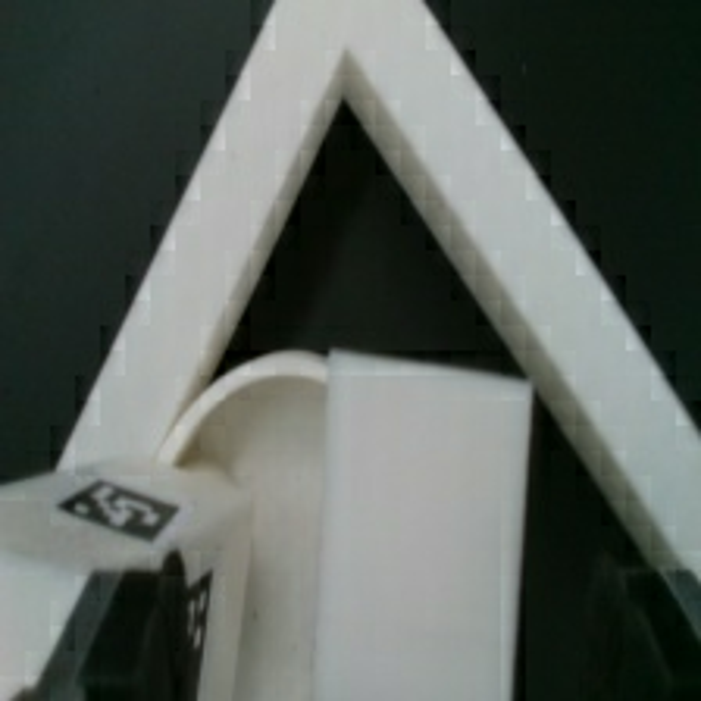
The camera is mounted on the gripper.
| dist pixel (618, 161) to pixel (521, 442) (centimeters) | 13 |
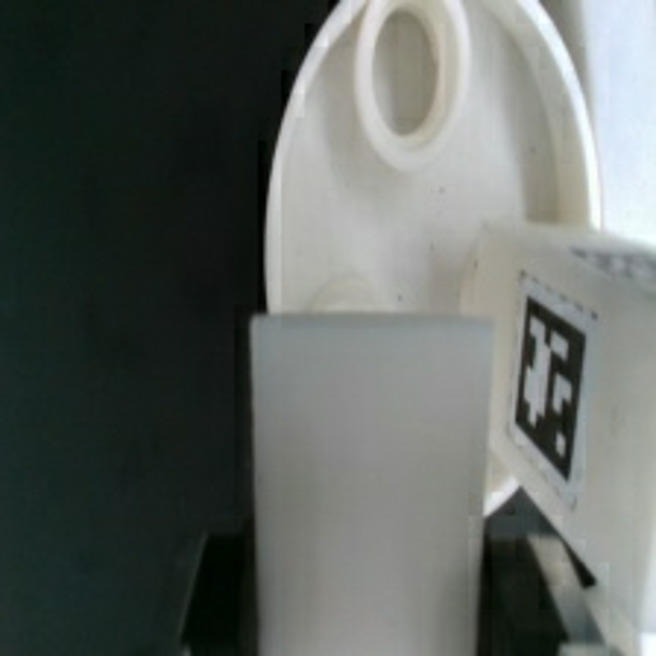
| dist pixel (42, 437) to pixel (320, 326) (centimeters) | 16 |
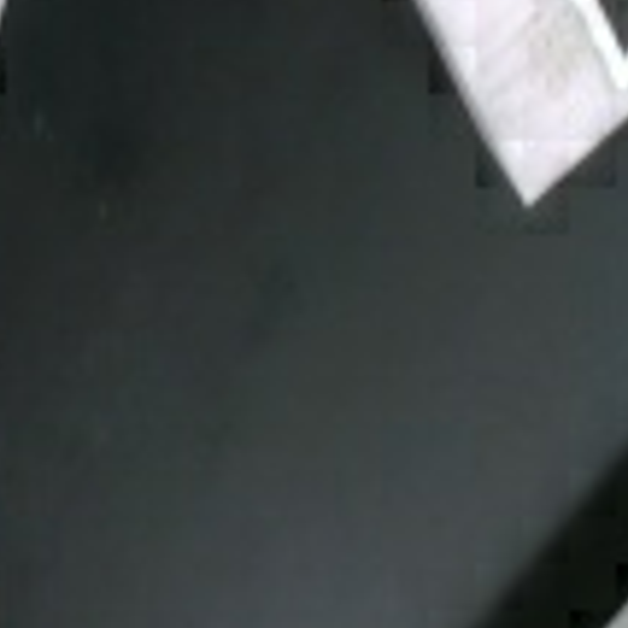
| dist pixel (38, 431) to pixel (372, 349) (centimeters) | 7 |
